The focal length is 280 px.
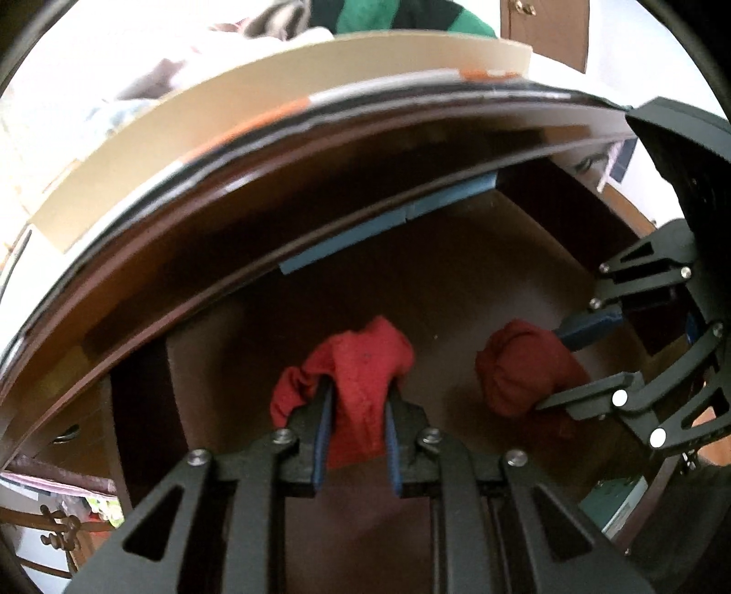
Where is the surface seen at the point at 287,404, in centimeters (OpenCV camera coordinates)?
(-3.0, 3.9, 11.2)

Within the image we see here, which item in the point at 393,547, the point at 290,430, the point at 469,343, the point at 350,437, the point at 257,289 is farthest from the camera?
the point at 257,289

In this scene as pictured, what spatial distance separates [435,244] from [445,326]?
0.324ft

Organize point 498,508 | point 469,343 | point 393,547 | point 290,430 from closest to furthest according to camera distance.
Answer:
point 498,508, point 290,430, point 393,547, point 469,343

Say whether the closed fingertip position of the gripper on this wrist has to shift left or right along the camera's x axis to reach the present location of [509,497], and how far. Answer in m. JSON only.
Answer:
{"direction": "right", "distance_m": 0.040}

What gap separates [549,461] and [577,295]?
175 mm

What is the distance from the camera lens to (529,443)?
0.17 metres

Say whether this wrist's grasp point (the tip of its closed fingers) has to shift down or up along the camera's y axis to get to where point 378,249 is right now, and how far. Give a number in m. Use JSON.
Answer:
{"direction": "up", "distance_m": 0.101}

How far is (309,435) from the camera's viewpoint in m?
0.08

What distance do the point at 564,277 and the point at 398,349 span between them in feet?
0.83

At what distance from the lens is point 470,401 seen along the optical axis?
0.654ft

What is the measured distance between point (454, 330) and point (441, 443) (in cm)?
17.1

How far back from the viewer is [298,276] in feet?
0.92

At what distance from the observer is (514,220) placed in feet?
0.97

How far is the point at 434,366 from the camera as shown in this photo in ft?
0.72

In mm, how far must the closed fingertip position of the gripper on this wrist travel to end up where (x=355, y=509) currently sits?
112

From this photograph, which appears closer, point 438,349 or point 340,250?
point 438,349

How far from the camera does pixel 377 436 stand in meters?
0.10

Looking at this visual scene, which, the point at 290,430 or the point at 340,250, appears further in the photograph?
the point at 340,250

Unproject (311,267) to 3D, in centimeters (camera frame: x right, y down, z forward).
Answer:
(-4.7, -4.5, 28.3)

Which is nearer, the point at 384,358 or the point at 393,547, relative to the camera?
the point at 384,358

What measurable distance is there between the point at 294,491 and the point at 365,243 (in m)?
0.26

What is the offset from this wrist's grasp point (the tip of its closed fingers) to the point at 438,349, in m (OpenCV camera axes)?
(0.068, -0.003, 0.095)

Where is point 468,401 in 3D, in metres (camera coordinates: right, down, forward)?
(0.088, 0.070, 0.200)

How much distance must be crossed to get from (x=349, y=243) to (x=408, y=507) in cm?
25.4

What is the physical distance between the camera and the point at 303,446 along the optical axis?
75mm

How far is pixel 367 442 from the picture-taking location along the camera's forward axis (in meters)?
0.10
